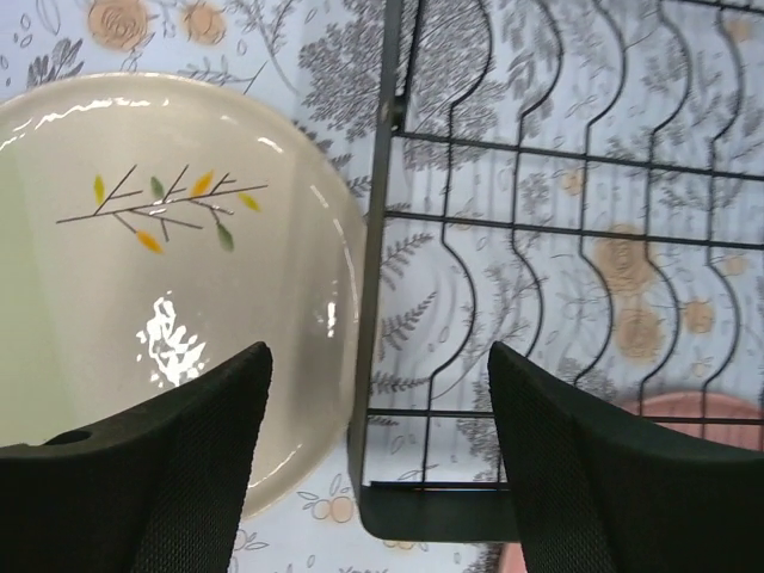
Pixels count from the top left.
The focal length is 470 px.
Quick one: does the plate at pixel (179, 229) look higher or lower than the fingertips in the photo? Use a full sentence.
The plate at pixel (179, 229) is higher in the photo.
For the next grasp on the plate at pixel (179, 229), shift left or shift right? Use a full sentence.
Aligning the TCP with the plate at pixel (179, 229) requires a shift to the left.
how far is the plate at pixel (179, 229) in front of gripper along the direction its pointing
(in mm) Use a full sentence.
In the pointing direction, the distance still to close between the jaws and the plate at pixel (179, 229) is 78mm.
